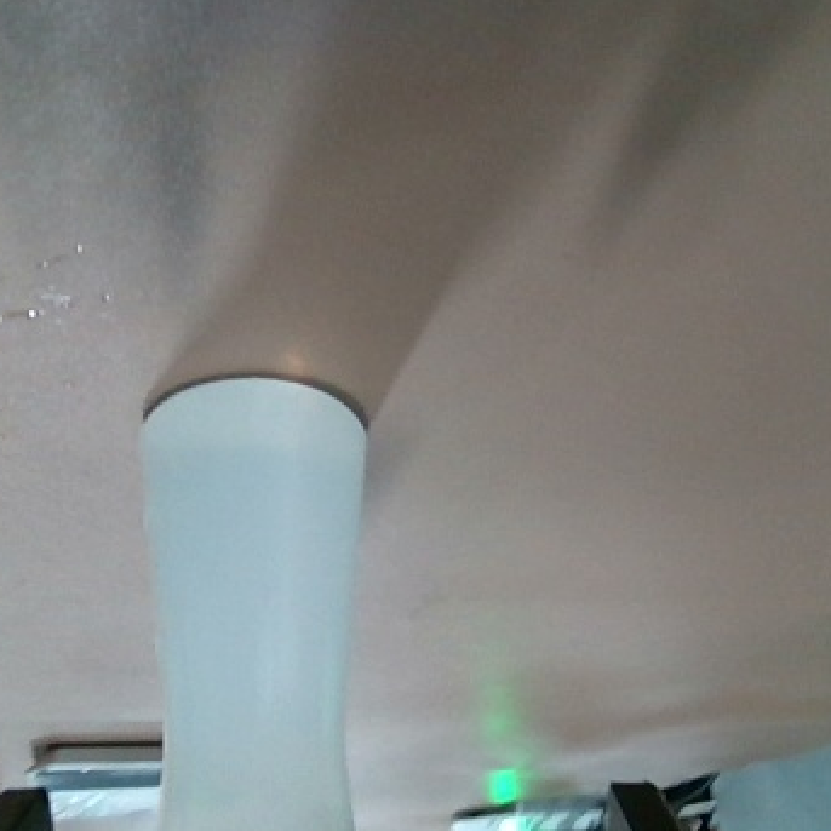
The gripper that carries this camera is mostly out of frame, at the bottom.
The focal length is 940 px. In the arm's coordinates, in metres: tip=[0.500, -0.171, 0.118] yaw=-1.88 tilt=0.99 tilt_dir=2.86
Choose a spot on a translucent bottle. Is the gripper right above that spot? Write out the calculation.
Translucent bottle: pixel (255, 682)
Going straight down, the gripper lands at: (319, 235)
Offset right in the image ≈ -0.024 m
Offset up in the image ≈ -0.070 m
Image right, in the arm's axes = (cos(yaw), sin(yaw)) = (cos(-1.88), sin(-1.88)) = (-0.304, -0.953)
Image up, in the arm's axes = (-sin(yaw), cos(yaw)) = (0.953, -0.304)
Move = offset right × image right + offset up × image up = -0.024 × (-0.304, -0.953) + (-0.070) × (0.953, -0.304) = (-0.059, 0.044) m
Goal = tip + move = (0.500, -0.171) + (-0.059, 0.044) = (0.441, -0.127) m
Distance to move = √((-0.059)² + 0.044²) = 0.074 m
Lined up (within 0.02 m)? 0.074 ≥ 0.02, so no
